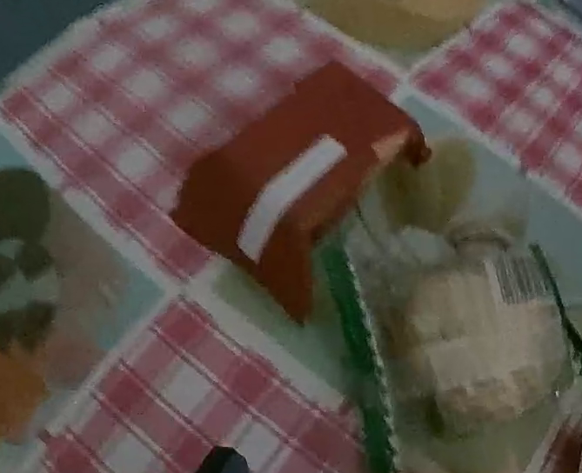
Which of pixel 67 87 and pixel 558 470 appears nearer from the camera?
pixel 558 470

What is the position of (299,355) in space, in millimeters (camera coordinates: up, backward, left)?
(-35, -156, -2)

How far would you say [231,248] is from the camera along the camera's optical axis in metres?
0.164

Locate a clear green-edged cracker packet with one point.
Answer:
[469, 334]

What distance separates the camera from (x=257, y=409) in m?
0.147

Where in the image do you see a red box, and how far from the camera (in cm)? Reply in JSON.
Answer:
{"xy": [295, 186], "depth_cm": 15.5}

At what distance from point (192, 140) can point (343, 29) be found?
0.090m

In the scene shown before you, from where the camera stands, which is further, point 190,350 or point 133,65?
point 133,65

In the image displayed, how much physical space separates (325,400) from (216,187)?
71mm

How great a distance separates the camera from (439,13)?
24.6 centimetres

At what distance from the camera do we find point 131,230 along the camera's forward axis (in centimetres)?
17.3

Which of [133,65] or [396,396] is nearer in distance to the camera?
[396,396]

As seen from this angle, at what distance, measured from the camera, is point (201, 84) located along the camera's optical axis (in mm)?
206

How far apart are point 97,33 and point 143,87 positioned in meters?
0.047

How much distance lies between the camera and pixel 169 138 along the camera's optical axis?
0.192 meters

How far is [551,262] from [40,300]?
0.178 m

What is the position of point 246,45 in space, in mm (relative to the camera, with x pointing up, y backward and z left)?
(81, -220, 22)

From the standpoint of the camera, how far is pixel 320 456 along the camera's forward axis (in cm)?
14.1

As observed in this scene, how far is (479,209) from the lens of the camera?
18.7 cm
